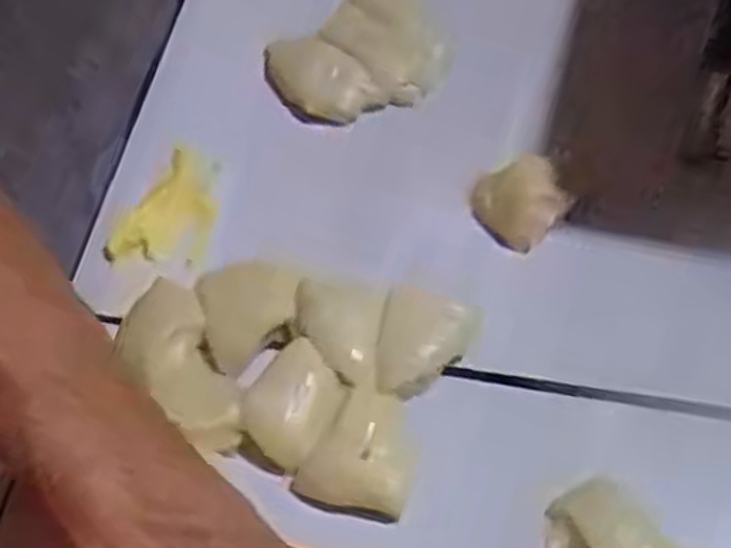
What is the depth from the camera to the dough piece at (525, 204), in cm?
41.1
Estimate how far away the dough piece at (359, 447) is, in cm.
35.8
